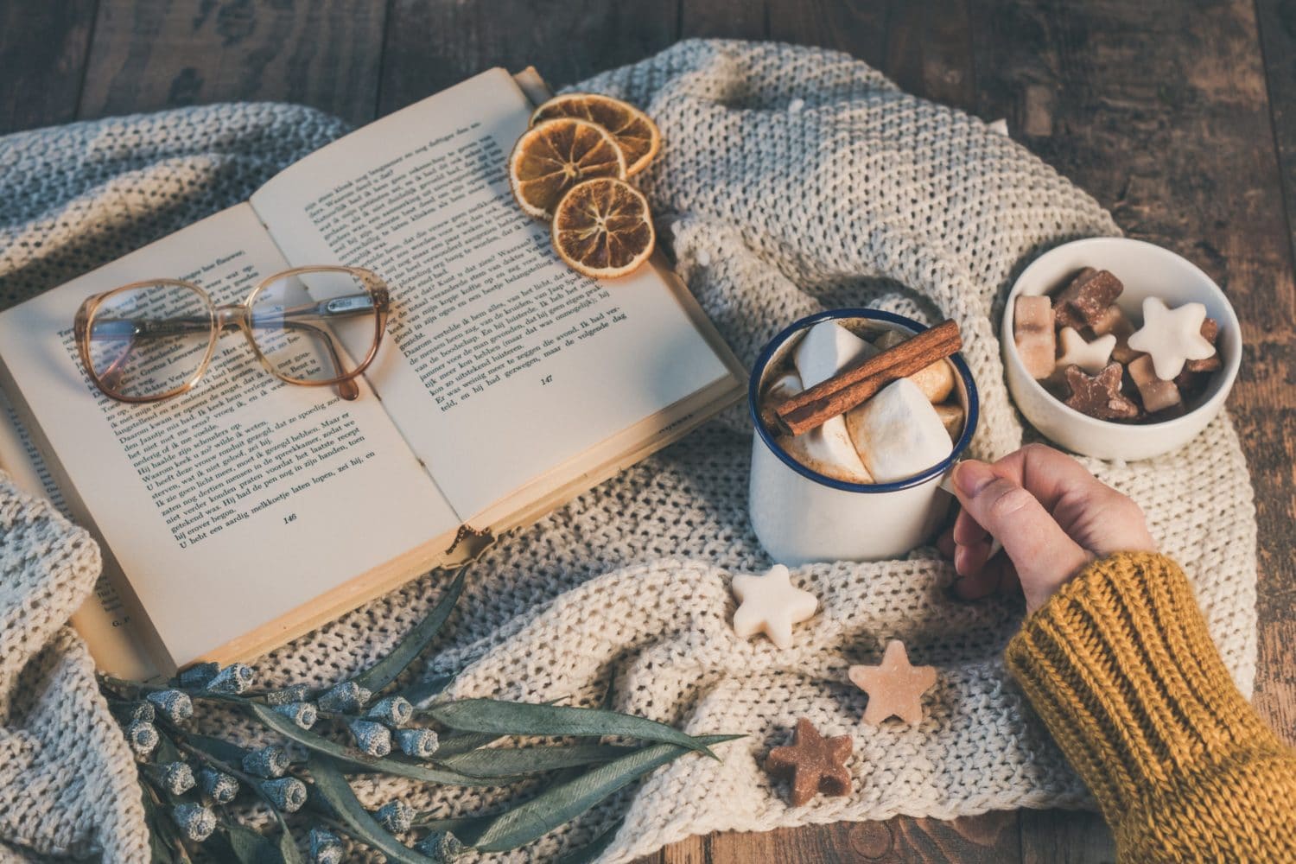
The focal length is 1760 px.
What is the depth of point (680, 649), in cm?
72.1
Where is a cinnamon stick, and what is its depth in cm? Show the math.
Position in the image: (865, 378)
Edge pixels: (777, 425), (958, 332)
Size in pixels = sqrt((958 - 777)**2 + (425 - 332)**2) = 203 px
Actual size ~ 7.8 cm
Distance = focal length * actual size / size in pixels = 1760 * 7.8 / 203 = 67.6 cm
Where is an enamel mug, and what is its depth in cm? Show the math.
Position in the image: (834, 503)
Edge pixels: (826, 560), (878, 311)
Size in pixels = sqrt((878 - 826)**2 + (560 - 311)**2) = 254 px
Actual size ~ 10.2 cm
Distance = focal length * actual size / size in pixels = 1760 * 10.2 / 254 = 70.7 cm
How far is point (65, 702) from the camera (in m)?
0.698
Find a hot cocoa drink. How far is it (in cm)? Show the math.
Position in the image: (865, 399)
Edge pixels: (761, 407), (953, 397)
Size in pixels = sqrt((953 - 761)**2 + (407 - 397)**2) = 192 px
Actual size ~ 7.4 cm
Distance = focal length * actual size / size in pixels = 1760 * 7.4 / 192 = 67.8 cm
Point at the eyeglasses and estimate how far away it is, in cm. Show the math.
Position in the image: (270, 319)
Edge pixels: (78, 345), (386, 319)
Size in pixels = sqrt((386 - 78)**2 + (345 - 319)**2) = 309 px
Actual size ~ 13.5 cm
Distance = focal length * actual size / size in pixels = 1760 * 13.5 / 309 = 76.9 cm
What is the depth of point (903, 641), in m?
0.740
